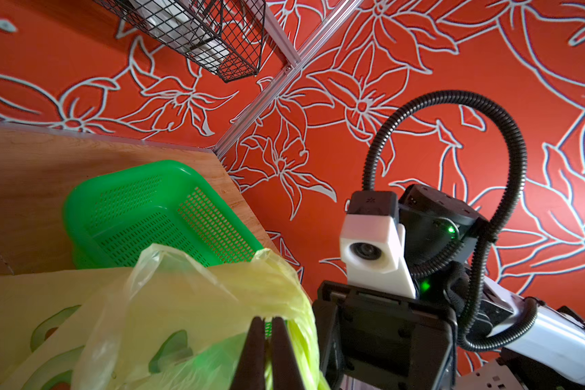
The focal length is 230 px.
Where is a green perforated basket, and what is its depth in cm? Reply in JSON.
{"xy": [144, 205], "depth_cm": 43.0}
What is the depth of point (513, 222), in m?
0.549
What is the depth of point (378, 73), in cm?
64.2
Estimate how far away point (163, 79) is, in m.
0.491
